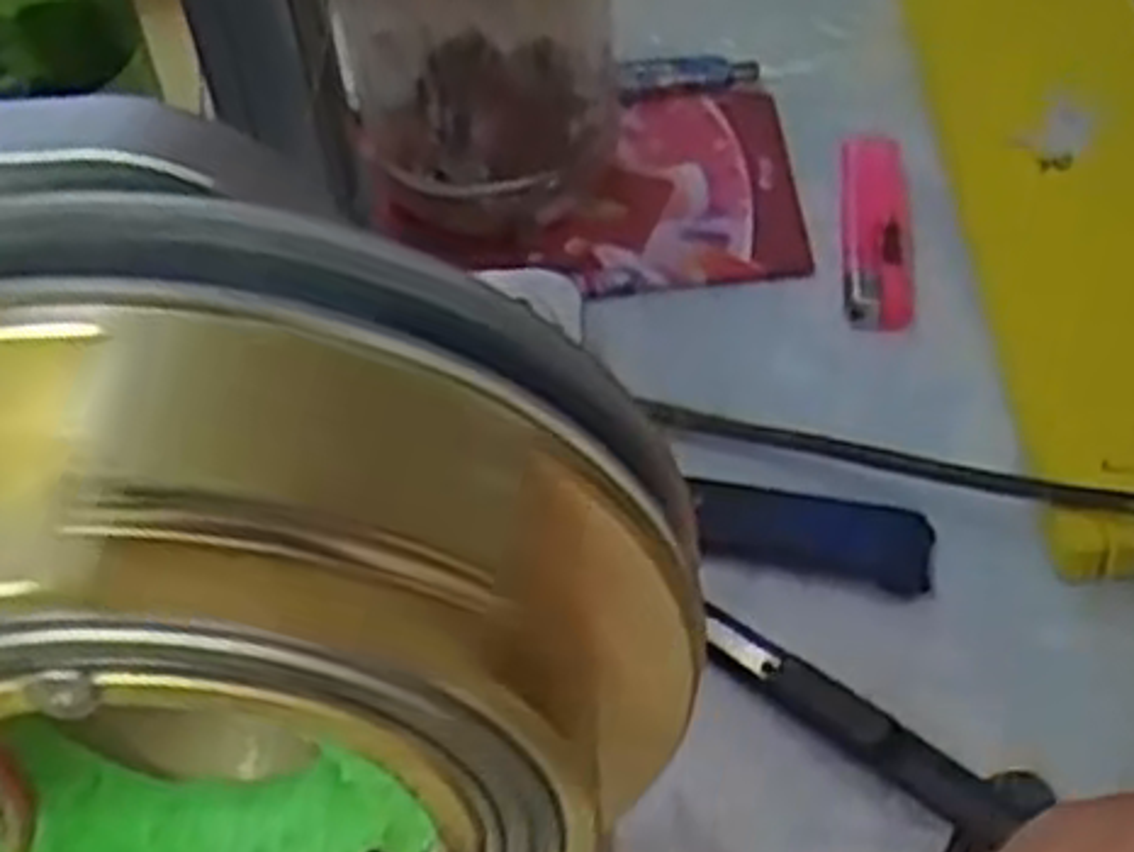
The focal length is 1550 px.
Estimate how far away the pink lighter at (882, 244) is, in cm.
45.9
